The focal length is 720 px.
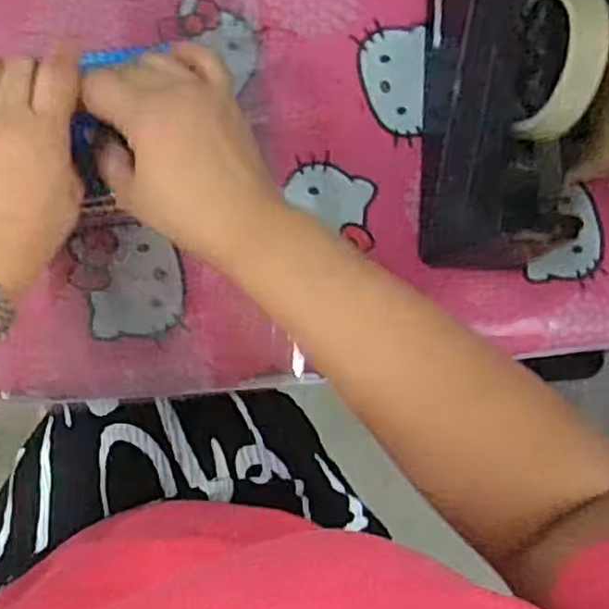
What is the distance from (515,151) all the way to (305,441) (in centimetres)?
25.9

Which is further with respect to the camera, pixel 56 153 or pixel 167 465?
pixel 167 465

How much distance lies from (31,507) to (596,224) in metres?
0.49

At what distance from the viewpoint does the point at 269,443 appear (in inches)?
21.11

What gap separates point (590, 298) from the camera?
1.871ft

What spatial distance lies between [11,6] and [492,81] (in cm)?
31.7

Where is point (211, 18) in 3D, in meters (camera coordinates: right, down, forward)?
(-0.067, -0.196, 0.506)

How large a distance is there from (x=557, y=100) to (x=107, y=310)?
30.5 cm

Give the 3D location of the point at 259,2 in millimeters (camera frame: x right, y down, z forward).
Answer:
(-35, -210, 517)

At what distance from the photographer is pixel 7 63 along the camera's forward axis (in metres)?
0.36

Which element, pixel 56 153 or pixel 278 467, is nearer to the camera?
pixel 56 153

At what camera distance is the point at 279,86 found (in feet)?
1.70

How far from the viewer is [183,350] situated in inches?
19.03

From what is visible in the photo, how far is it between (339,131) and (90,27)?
185 millimetres

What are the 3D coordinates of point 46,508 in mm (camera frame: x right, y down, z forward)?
(-212, 168, 556)

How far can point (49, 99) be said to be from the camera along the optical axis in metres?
0.35

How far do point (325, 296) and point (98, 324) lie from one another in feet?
0.57

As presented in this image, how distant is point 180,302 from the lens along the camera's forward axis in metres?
0.48

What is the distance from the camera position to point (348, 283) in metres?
0.37

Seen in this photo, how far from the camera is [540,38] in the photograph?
0.47m
